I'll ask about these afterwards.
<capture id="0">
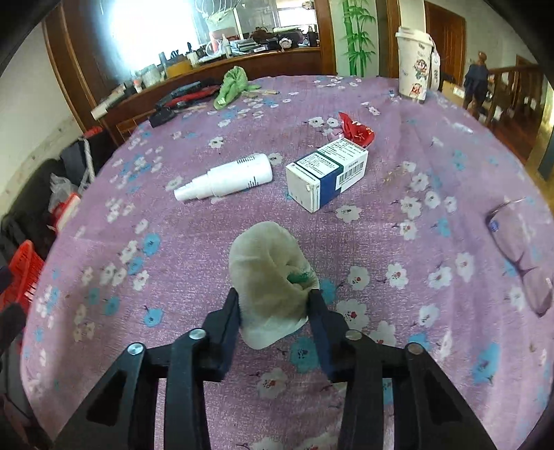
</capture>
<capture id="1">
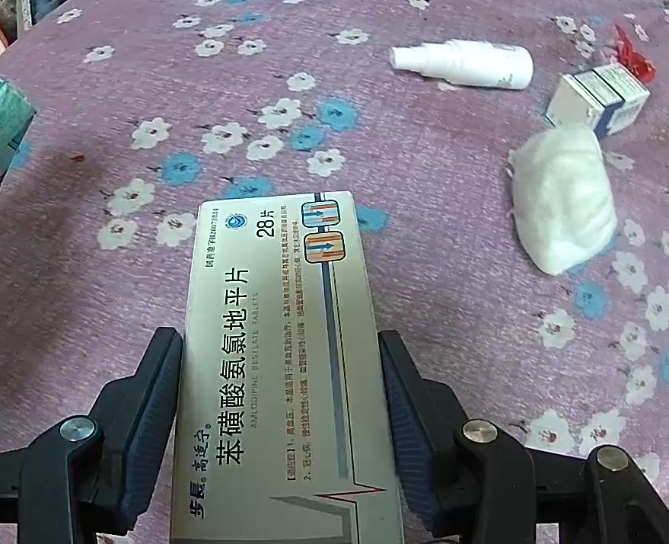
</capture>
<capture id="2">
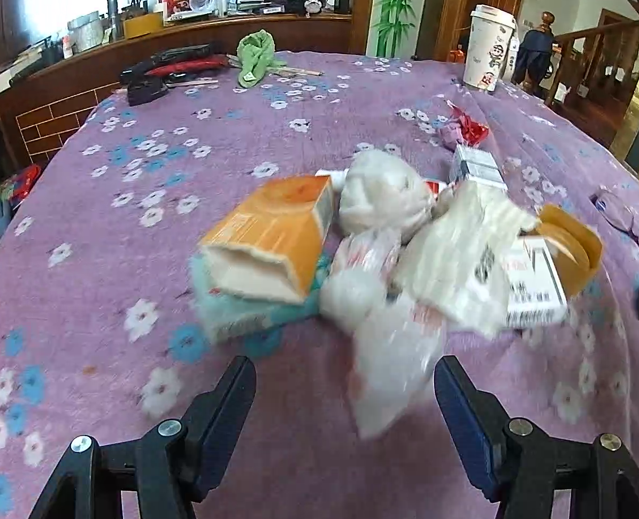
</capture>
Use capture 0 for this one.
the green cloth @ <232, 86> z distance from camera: 39.9 centimeters.
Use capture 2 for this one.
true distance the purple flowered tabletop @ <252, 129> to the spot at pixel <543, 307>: 32.1 centimeters.
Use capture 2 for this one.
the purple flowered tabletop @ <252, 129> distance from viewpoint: 33.7 centimeters.
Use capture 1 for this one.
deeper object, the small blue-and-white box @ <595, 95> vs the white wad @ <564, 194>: The small blue-and-white box.
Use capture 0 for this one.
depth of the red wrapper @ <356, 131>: 19.9 centimeters.
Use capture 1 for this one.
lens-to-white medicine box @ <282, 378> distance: 11.1 centimeters.
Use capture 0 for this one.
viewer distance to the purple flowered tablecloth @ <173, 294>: 15.4 centimeters.
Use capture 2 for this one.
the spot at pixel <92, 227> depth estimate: 22.5 centimeters.
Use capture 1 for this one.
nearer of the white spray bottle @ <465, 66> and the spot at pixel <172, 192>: The spot at pixel <172, 192>.
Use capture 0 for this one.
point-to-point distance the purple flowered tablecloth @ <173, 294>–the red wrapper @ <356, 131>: 24.1 centimeters.
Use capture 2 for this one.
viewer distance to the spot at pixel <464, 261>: 12.1 centimeters.
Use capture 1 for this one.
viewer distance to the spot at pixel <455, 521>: 7.0 centimeters.
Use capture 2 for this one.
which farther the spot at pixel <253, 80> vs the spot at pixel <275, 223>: The spot at pixel <253, 80>.
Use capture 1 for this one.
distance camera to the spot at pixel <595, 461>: 7.3 centimeters.
